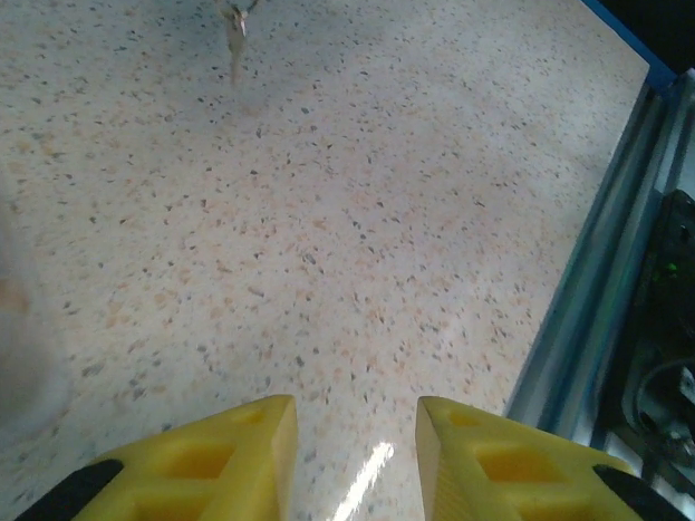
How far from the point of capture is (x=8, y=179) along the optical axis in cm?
14.3

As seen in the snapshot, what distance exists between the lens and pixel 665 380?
206mm

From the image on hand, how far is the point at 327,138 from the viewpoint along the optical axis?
0.672 ft

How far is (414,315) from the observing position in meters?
0.183

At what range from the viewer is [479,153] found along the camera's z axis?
9.64 inches

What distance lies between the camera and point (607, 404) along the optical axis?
7.96 inches

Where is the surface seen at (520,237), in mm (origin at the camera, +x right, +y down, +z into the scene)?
(92, -12, 229)

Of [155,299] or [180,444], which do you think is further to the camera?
[155,299]

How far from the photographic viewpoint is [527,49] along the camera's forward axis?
1.041ft

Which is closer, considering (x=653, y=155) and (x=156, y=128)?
(x=156, y=128)

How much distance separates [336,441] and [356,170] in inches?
4.65

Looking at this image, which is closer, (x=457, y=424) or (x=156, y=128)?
(x=457, y=424)

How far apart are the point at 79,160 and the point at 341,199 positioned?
10.2cm

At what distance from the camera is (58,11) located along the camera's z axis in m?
0.176

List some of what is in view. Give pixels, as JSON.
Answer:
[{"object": "blurry slim silvery key", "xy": [235, 34]}]

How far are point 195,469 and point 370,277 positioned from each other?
0.386 feet

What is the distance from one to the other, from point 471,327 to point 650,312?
11.6 cm

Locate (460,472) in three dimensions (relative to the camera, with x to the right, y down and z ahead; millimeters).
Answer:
(16, 31, 62)
